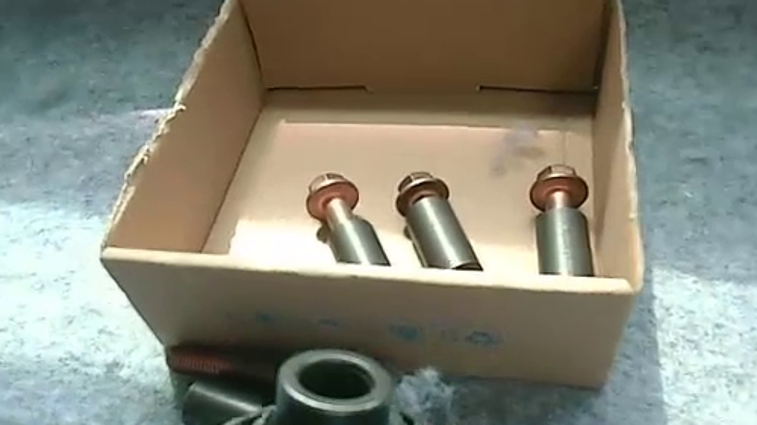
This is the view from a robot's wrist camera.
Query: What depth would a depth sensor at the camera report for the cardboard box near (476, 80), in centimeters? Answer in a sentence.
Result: In this image, the depth of the cardboard box near (476, 80) is roughly 29.4 centimetres.
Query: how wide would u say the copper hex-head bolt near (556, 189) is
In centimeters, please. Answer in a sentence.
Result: A grasp on the copper hex-head bolt near (556, 189) requires a jaw opening of about 1.9 centimetres.
